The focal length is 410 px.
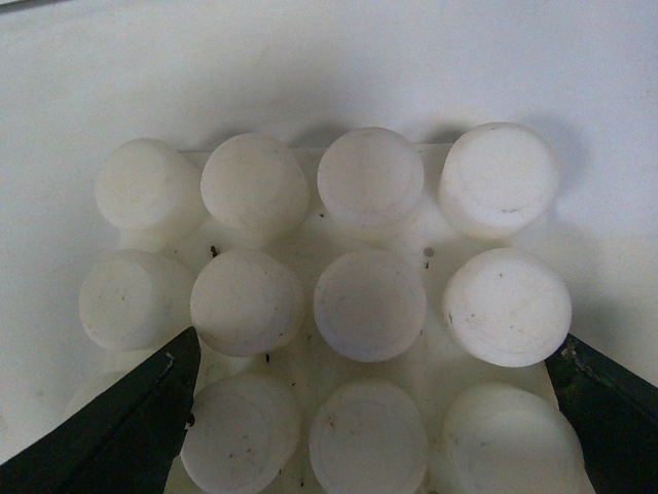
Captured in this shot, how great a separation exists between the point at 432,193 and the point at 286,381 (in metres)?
0.06

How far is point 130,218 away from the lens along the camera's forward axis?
104 mm

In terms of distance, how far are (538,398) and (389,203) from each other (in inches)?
2.07

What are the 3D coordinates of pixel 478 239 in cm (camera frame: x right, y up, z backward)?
(3.8, 0.3, -10.3)

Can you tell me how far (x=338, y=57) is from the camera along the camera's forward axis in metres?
0.13

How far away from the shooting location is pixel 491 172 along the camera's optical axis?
9.1 cm

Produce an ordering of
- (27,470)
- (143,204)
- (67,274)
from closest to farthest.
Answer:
(27,470) → (143,204) → (67,274)

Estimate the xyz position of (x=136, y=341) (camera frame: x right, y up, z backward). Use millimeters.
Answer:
(-47, -21, -98)

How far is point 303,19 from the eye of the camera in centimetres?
13.1

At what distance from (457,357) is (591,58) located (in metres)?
0.09

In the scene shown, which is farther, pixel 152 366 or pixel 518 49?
pixel 518 49

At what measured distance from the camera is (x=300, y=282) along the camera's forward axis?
10.8cm

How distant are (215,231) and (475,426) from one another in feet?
0.27

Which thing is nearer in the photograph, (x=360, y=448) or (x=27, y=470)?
(x=27, y=470)

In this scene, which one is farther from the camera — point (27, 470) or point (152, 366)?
point (152, 366)

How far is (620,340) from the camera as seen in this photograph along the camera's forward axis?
0.10 m

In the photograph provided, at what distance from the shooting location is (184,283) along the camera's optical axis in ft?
0.36

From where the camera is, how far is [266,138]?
0.336 ft

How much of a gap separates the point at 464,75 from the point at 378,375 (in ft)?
0.29

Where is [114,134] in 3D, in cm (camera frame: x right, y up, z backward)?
(-7.3, 4.0, -13.8)

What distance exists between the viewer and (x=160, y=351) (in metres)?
0.09

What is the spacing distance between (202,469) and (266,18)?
0.13m

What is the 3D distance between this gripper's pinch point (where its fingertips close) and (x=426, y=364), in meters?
0.02

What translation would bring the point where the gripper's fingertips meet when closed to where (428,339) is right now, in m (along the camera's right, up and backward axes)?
(0.017, 0.000, -0.004)

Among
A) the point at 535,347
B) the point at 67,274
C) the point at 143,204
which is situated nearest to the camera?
the point at 535,347

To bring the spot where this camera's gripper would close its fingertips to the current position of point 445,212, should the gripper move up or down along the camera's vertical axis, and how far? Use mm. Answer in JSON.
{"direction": "up", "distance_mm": 33}

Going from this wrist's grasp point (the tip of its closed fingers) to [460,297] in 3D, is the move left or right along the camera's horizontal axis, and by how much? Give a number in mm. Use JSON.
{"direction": "right", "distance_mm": 20}
